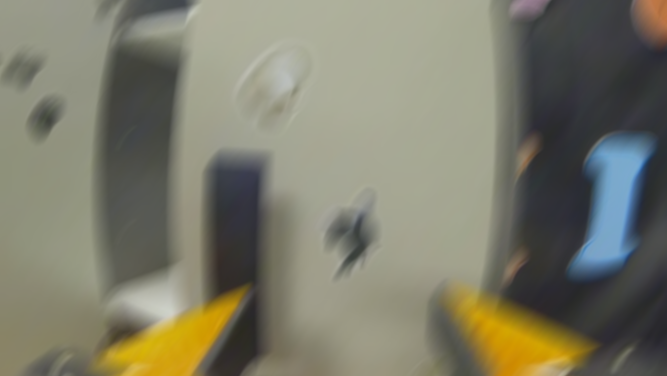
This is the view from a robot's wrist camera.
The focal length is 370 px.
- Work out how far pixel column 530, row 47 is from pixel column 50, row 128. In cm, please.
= 83.9
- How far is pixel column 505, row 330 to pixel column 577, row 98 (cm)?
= 71.9
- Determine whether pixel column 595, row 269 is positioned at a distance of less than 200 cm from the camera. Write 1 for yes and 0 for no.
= 1
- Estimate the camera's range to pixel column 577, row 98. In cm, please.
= 60.6
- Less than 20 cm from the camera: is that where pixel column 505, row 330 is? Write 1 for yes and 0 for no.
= 1
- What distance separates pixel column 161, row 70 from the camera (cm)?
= 54.4
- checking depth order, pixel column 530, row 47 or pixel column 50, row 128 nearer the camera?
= pixel column 50, row 128
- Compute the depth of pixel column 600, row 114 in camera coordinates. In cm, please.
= 60.0
